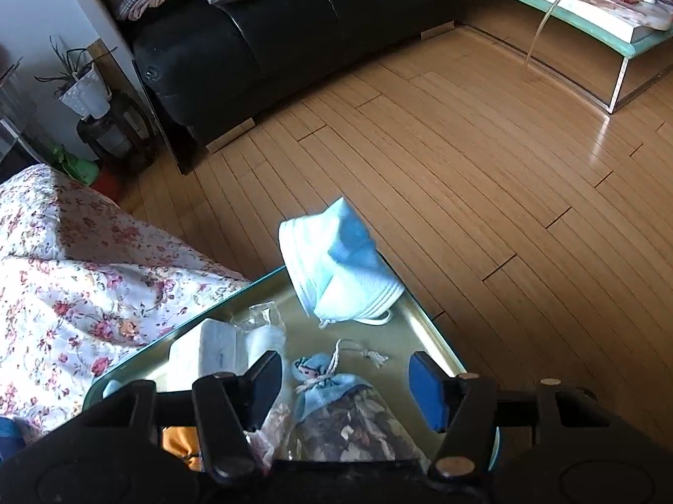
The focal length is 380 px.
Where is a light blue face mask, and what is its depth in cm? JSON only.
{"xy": [338, 264], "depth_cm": 23.2}
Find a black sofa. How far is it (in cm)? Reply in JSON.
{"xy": [288, 28], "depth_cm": 81.6}
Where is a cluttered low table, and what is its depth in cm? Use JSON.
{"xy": [589, 3], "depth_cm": 62.3}
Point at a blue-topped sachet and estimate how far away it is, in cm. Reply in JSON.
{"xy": [338, 404], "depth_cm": 22.2}
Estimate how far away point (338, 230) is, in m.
0.236
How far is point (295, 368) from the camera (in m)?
0.248
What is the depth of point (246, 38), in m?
0.781
